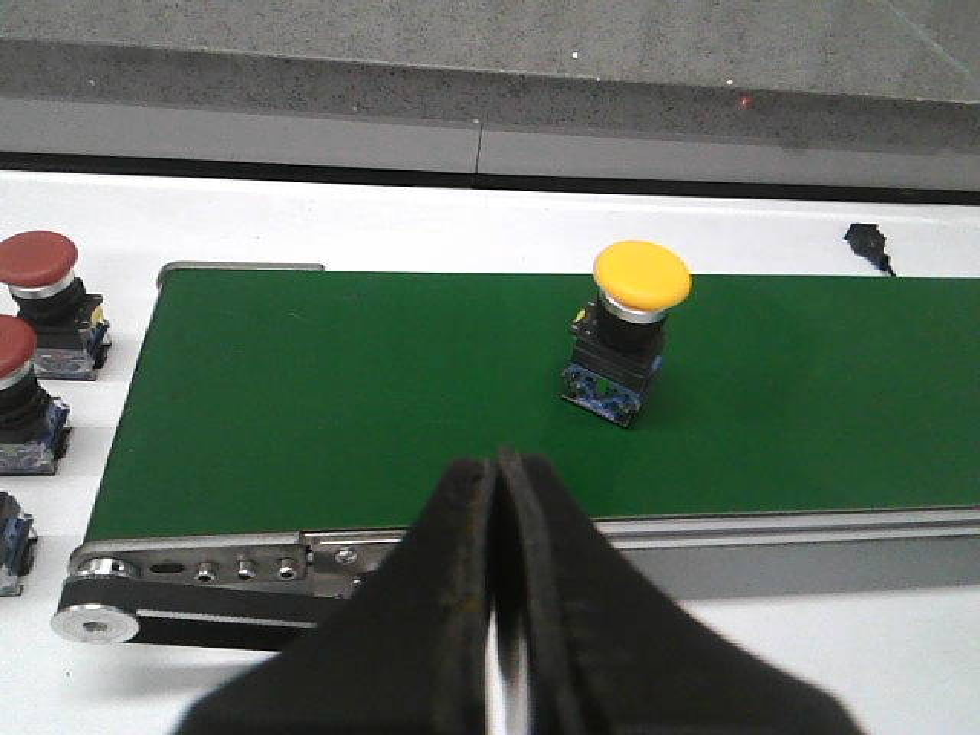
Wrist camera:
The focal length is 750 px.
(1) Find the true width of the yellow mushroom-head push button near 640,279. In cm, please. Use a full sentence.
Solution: Edge to edge, the yellow mushroom-head push button near 640,279 spans 3.8cm.
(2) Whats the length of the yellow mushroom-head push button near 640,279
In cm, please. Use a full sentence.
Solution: From one end to the other, the yellow mushroom-head push button near 640,279 is roughly 7.8cm.
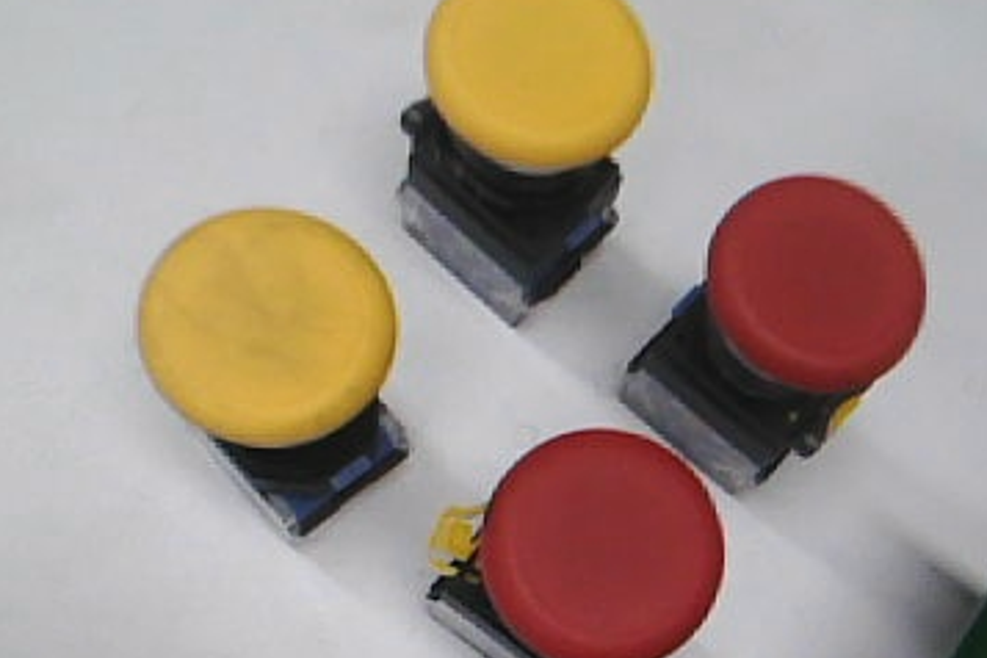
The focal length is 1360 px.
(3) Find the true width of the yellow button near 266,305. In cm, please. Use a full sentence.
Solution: Edge to edge, the yellow button near 266,305 spans 3.8cm.
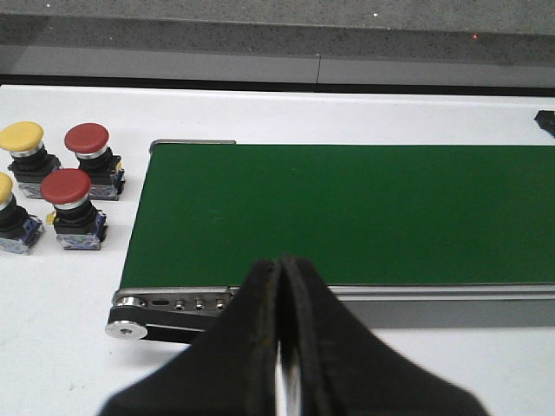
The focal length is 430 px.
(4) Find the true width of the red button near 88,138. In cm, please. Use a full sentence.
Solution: Edge to edge, the red button near 88,138 spans 3.6cm.
